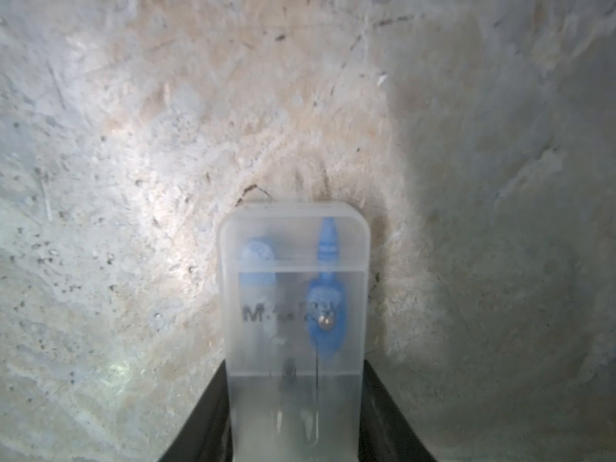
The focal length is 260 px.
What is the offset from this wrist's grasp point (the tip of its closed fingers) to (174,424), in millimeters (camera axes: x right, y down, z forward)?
(-44, 19, 0)

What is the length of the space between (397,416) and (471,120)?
0.262 feet

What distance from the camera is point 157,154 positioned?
0.073 m

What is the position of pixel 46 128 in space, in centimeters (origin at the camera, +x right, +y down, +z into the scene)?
(-7.5, -2.7, 6.8)

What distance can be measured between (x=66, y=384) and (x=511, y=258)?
0.528 ft

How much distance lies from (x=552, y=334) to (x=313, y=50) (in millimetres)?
123

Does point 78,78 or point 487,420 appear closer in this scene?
point 78,78

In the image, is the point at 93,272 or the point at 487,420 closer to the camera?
the point at 93,272

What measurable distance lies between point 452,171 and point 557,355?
8.0 cm

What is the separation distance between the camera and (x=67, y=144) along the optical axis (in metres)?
0.070

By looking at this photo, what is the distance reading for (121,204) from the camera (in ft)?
0.246

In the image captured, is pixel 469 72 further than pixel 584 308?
No

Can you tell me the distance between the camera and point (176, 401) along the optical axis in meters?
0.093

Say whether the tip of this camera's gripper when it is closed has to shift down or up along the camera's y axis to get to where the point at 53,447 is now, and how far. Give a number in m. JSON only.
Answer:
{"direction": "down", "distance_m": 0.028}

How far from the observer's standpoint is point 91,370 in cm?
8.7

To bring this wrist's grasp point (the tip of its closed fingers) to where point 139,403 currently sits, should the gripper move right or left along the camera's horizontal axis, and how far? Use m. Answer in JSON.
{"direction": "left", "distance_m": 0.056}

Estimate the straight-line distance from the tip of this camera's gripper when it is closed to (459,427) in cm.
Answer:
7.1

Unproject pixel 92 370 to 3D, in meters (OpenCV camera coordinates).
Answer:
(-0.077, 0.046, 0.087)

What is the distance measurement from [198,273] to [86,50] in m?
0.066

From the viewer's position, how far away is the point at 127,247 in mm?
78

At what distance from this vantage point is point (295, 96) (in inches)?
2.88

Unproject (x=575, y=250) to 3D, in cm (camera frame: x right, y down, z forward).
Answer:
(8.9, 0.6, 9.4)

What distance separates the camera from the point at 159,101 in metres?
0.070

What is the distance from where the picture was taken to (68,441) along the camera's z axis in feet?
0.305
